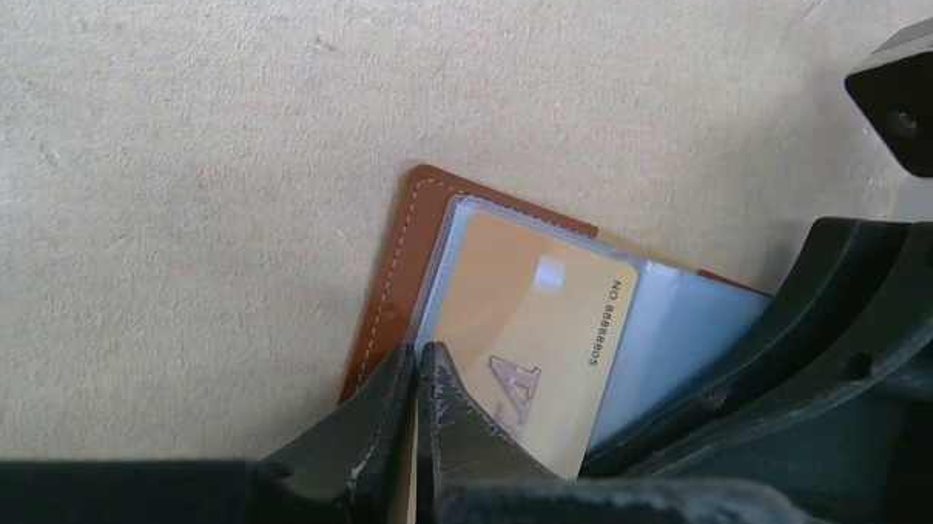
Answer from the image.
how much to nudge the hand left or right for the pocketed golden credit card
Round it. Say it as you would aloud. Answer: right by one inch
